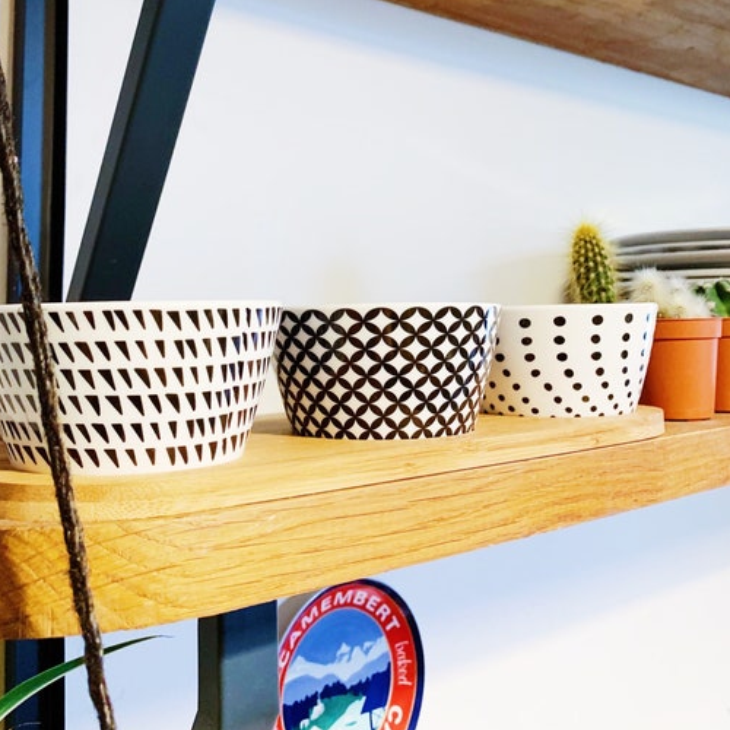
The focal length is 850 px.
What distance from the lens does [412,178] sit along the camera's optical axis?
686mm

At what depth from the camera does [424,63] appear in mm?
691

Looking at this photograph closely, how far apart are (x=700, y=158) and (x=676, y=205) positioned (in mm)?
76

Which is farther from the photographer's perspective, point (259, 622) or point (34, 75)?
point (34, 75)

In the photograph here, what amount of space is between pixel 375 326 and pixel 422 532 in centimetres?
10

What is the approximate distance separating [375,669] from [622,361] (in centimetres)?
34

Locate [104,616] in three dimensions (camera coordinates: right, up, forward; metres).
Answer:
(-0.08, -0.08, 0.28)

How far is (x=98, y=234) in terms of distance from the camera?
0.38 metres

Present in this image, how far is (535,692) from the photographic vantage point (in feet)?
2.67

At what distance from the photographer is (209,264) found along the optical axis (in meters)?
0.57

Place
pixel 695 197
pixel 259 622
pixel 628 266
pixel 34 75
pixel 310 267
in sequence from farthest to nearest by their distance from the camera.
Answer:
pixel 695 197
pixel 628 266
pixel 310 267
pixel 34 75
pixel 259 622

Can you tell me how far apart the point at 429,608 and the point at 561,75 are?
1.64 feet

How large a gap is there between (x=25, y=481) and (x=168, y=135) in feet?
0.56

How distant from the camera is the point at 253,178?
1.95 ft

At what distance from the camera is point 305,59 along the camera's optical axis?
620 mm

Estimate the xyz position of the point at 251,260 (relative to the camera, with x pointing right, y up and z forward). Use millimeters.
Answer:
(-80, 73, 594)

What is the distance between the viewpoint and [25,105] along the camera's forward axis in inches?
19.0

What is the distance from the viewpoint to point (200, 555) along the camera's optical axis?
0.29 meters

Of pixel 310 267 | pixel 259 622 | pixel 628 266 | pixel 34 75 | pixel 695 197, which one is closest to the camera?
pixel 259 622

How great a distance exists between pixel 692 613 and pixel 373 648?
50cm

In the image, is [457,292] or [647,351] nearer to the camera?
[647,351]

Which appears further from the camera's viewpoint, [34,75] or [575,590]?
[575,590]

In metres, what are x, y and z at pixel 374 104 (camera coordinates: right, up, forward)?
(0.01, 0.20, 0.66)
